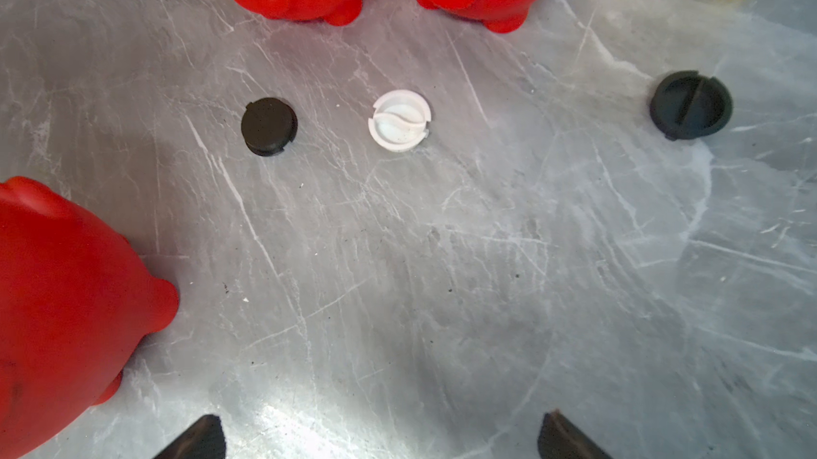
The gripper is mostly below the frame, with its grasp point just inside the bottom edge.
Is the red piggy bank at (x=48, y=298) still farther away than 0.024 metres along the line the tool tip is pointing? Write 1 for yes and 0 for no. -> 1
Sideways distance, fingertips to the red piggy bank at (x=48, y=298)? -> Probably 12.7 centimetres left.
